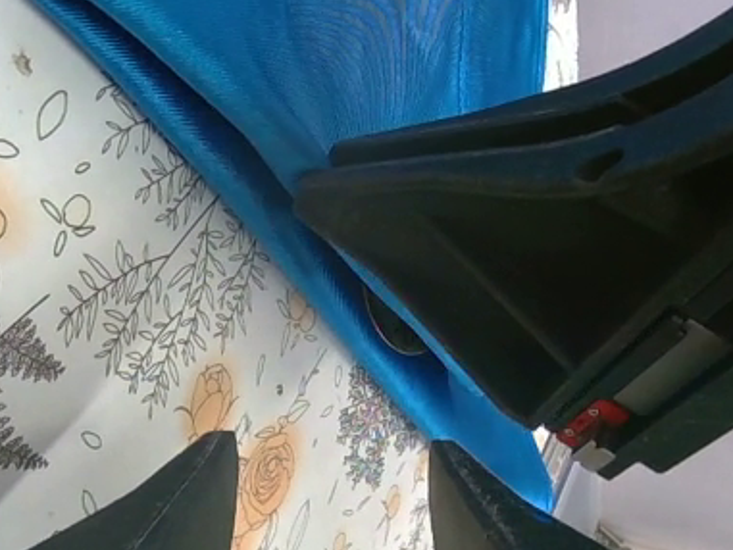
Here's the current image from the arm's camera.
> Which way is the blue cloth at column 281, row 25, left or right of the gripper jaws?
left
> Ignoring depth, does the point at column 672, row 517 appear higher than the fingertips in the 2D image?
no
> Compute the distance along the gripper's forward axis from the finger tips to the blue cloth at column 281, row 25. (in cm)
9.3
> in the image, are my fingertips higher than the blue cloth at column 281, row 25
no
